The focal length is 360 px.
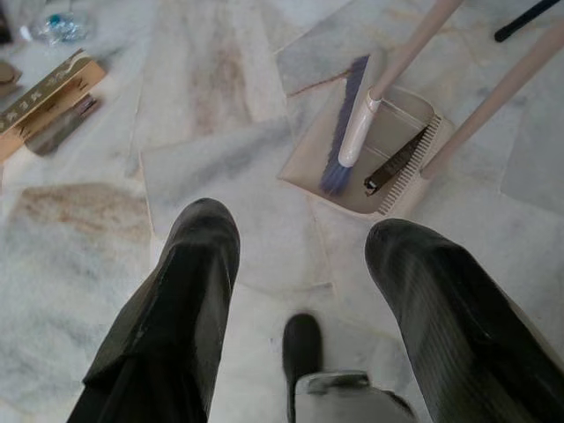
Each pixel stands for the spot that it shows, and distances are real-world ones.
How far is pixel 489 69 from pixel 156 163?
76.7 cm

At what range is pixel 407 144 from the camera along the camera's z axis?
693 mm

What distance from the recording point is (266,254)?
2.368 feet

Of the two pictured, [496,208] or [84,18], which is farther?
[84,18]

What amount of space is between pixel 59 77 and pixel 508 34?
98.9cm

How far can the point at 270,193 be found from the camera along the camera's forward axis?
29.33 inches

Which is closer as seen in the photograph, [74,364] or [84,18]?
[74,364]

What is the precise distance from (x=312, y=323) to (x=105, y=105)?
661 mm

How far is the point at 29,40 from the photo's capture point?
84.3cm

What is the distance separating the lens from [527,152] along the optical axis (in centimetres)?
73.7

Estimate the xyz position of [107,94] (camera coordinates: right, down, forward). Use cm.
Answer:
(-40.2, -27.2, 80.9)

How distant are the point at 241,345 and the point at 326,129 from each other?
1.554 feet

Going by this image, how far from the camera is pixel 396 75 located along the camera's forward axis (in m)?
0.46

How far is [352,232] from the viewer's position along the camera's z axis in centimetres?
71.9

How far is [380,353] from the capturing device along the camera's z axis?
67.4 centimetres

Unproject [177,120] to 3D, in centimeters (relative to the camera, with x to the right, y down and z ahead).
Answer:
(-23.6, -20.7, 78.9)

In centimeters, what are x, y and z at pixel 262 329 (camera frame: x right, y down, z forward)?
(-4.2, 22.6, 69.6)

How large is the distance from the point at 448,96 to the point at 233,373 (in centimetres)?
73.0

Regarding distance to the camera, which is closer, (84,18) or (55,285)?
(55,285)

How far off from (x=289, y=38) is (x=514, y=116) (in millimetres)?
523

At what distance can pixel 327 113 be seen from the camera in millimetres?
768
